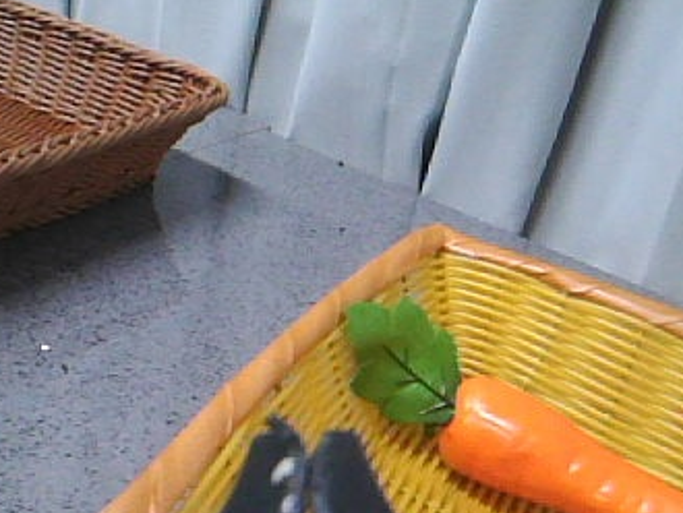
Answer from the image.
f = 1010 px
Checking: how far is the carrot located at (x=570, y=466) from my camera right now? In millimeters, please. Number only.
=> 388
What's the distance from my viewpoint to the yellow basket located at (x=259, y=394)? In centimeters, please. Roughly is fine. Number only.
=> 34
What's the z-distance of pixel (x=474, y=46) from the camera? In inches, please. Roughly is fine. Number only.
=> 26
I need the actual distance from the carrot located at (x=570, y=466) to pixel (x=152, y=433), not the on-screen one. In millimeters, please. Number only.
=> 162
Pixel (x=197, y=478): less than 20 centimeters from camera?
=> Nope
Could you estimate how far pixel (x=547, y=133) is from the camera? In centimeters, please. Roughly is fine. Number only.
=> 67
